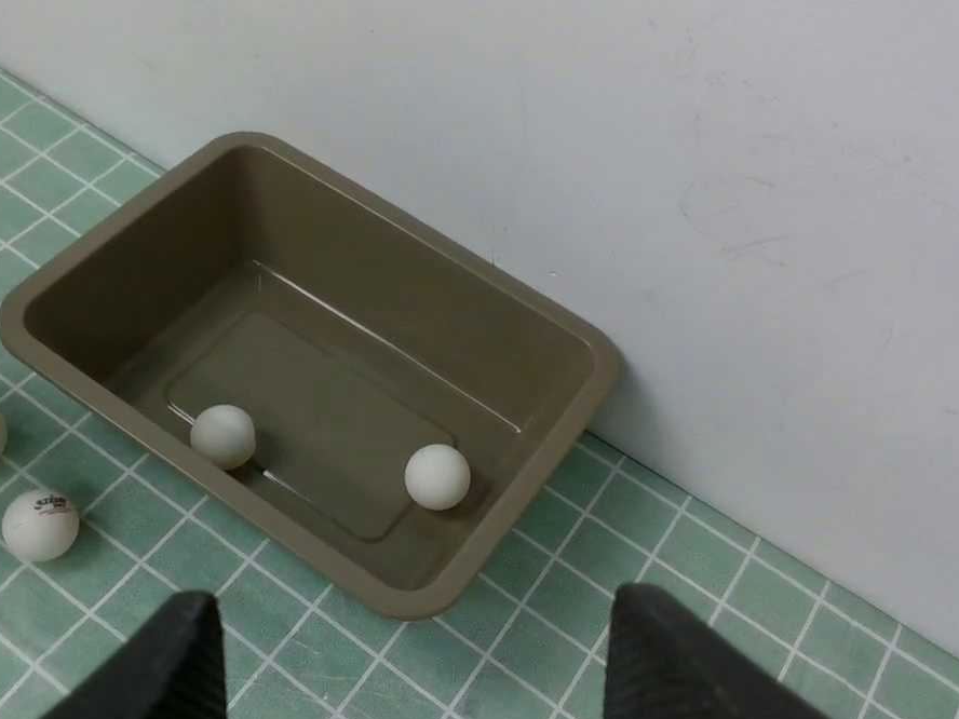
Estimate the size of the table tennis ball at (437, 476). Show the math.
Actual size: about 4.0 cm
Endpoints: (414, 500), (460, 453)
Apparent size = sqrt((460 - 414)^2 + (500 - 453)^2) = 66 px
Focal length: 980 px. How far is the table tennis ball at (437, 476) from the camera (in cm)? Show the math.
Distance from the camera = focal length * actual size / apparent size = 980 * 4.0 / 66 = 59.4 cm
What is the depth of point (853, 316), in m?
0.48
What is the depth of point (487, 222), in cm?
58.8
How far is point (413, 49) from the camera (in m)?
0.53
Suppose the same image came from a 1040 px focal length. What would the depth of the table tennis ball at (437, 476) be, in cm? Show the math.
Distance from the camera = focal length * actual size / apparent size = 1040 * 4.0 / 66 = 63.0 cm
